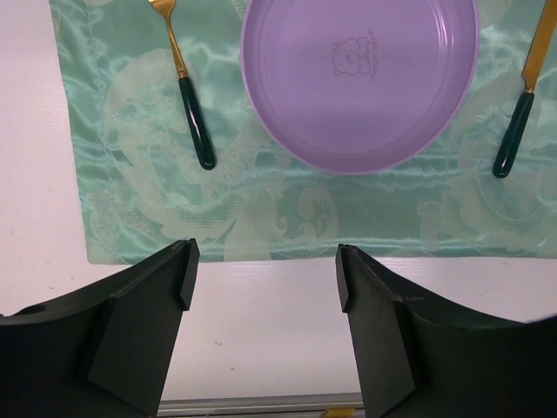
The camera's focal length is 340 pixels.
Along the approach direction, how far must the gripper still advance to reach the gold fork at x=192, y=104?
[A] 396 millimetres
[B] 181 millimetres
[B]
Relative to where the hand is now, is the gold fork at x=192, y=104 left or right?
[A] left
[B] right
[A]
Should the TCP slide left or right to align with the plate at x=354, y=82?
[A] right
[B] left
[A]
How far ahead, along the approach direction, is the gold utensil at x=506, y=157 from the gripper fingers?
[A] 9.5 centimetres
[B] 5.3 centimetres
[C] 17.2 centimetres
[C]
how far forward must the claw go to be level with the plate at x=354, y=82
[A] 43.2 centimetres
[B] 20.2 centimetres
[B]
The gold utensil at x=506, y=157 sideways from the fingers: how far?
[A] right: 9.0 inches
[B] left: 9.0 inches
[A]
